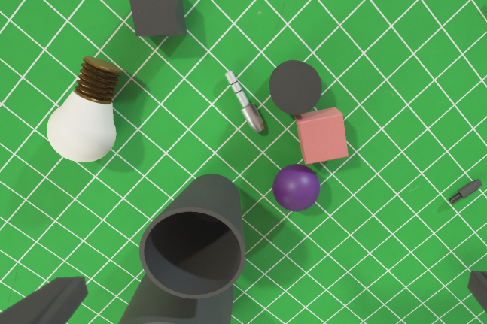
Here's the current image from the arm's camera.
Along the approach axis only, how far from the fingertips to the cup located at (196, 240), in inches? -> 7.1 inches
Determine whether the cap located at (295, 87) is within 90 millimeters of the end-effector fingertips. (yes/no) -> no
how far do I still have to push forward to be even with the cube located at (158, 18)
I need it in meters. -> 0.191 meters
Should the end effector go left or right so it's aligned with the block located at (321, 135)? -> right
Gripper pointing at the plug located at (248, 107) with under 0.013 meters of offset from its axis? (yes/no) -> no
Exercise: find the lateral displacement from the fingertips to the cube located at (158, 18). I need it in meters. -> left by 0.081 meters
